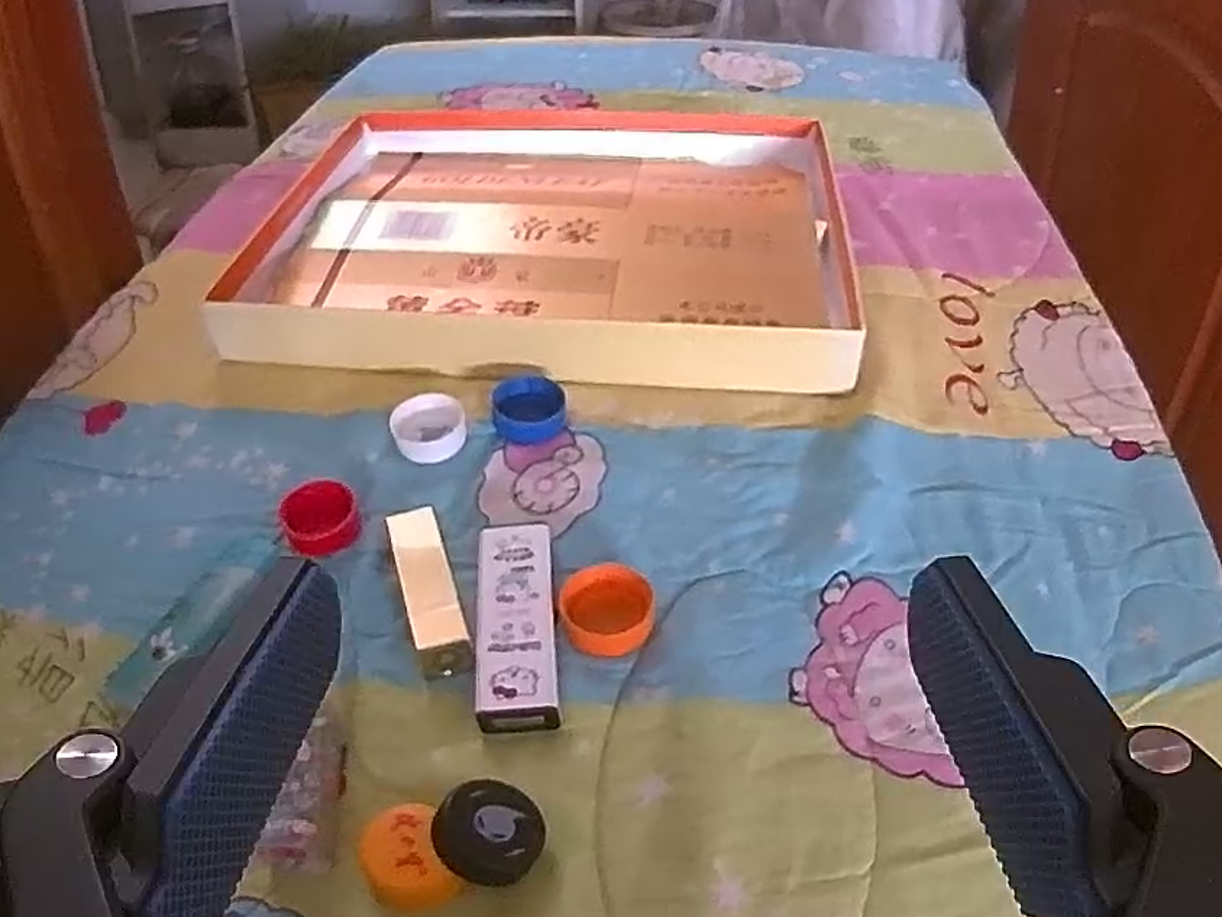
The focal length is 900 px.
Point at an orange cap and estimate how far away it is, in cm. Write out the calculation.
Pixel: (608, 610)
Endpoints: (556, 610), (655, 610)
Apparent size = 655 - 556 = 99 px
Physical size ~ 3.2 cm
Distance = focal length * physical size / apparent size = 900 * 3.2 / 99 = 29.1 cm
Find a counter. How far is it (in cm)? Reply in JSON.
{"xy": [938, 499], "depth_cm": 32.5}
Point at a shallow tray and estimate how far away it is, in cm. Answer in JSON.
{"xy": [533, 357], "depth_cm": 37.9}
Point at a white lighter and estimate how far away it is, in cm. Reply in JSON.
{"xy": [521, 629], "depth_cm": 26.9}
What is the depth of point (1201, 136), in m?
0.691
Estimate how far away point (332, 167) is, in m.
0.522
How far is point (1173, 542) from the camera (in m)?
0.300
